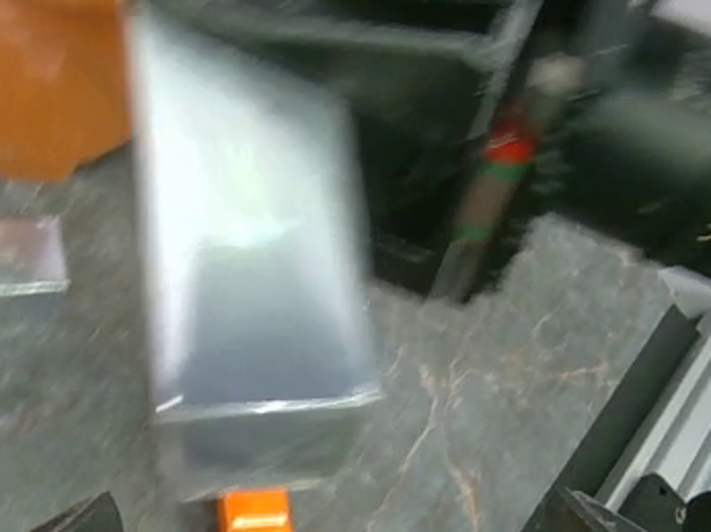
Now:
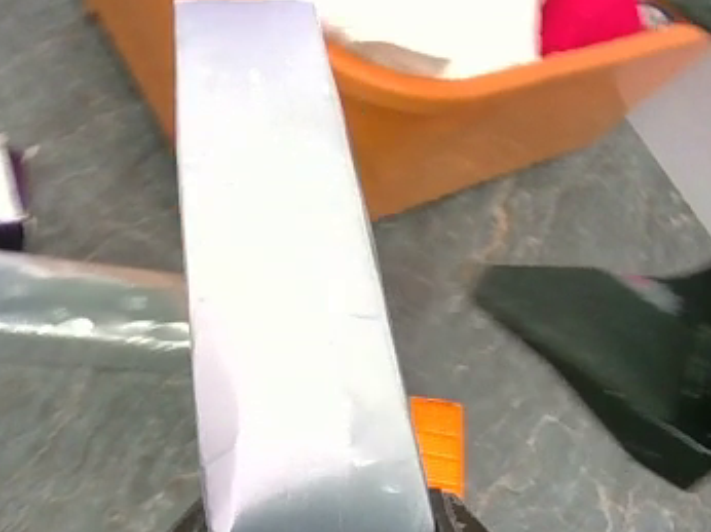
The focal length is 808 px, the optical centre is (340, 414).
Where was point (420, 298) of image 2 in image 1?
hidden
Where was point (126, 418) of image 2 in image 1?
out of view
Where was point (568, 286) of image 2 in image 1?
moved
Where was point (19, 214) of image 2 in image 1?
out of view
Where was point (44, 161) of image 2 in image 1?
out of view
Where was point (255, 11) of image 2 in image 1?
out of view
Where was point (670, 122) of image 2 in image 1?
out of view
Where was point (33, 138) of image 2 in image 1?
out of view
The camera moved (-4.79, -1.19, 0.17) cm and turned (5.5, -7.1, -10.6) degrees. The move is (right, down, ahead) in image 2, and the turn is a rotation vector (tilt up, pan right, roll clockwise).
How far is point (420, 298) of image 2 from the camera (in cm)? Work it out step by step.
Match in image 1: hidden, so can't triangulate
Estimated depth ≈ 49.6 cm
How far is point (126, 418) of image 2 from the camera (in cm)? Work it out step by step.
Match in image 1: out of view, so can't triangulate
Estimated depth ≈ 40.1 cm
